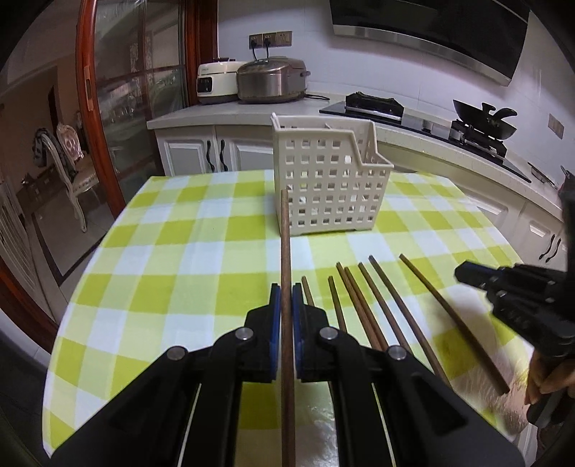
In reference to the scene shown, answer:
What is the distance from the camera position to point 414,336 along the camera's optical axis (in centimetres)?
18.8

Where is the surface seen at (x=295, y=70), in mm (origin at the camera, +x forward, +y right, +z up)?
(731, 38, 690)

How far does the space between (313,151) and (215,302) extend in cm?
19.4

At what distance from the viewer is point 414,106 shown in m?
0.830

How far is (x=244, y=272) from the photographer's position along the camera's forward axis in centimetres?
25.7

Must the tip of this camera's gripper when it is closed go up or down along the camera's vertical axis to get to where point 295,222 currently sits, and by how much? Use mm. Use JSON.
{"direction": "up", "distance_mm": 54}

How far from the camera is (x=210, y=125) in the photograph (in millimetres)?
702

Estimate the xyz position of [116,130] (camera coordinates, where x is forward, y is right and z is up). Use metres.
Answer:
(0.743, -0.822, 0.513)

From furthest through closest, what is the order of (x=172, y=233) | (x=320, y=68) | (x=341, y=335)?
(x=320, y=68), (x=172, y=233), (x=341, y=335)

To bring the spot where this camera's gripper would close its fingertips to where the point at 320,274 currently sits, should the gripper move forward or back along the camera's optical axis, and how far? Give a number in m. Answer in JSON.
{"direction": "forward", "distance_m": 0.126}

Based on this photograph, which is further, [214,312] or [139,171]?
[139,171]

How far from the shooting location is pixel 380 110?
65.0 centimetres

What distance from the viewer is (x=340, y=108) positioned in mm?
669

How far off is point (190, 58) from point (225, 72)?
43.9 centimetres

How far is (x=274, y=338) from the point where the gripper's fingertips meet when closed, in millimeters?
56

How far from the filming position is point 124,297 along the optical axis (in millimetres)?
216

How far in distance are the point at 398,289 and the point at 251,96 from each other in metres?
0.867

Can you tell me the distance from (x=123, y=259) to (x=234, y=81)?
3.144 feet

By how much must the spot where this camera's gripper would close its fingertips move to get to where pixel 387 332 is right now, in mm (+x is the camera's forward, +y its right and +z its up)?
(64, 104, -64)

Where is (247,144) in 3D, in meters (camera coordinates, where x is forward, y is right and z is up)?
(0.714, -0.137, 0.320)

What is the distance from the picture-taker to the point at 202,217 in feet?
1.118

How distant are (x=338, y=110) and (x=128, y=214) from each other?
0.664 m

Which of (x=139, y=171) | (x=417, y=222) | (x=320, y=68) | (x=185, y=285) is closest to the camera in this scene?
(x=185, y=285)

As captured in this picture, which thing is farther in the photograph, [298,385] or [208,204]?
[208,204]

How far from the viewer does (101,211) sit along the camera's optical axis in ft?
5.551

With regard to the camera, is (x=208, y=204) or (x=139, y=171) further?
(x=139, y=171)

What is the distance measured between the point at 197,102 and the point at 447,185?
1.322m
